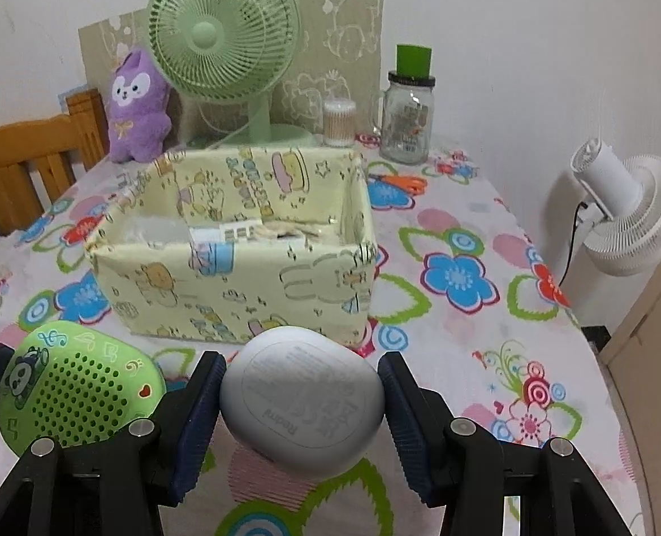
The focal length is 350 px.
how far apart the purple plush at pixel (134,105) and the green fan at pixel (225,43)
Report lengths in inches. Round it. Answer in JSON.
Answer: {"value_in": 10}
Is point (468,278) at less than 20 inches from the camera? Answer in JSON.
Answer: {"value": true}
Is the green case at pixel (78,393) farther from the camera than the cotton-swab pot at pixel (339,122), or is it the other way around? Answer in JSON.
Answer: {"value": "cotton-swab pot"}
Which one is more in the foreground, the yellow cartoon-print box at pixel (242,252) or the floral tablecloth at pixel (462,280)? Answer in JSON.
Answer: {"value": "yellow cartoon-print box"}
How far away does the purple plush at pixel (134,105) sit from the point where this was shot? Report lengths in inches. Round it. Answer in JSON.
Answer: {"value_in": 19}
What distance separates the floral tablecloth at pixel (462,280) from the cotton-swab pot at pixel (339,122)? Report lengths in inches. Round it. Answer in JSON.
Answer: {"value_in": 14}
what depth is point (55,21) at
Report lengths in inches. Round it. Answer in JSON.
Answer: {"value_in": 16}
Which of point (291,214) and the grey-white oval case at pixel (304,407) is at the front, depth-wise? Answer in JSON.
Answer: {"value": "grey-white oval case at pixel (304,407)"}
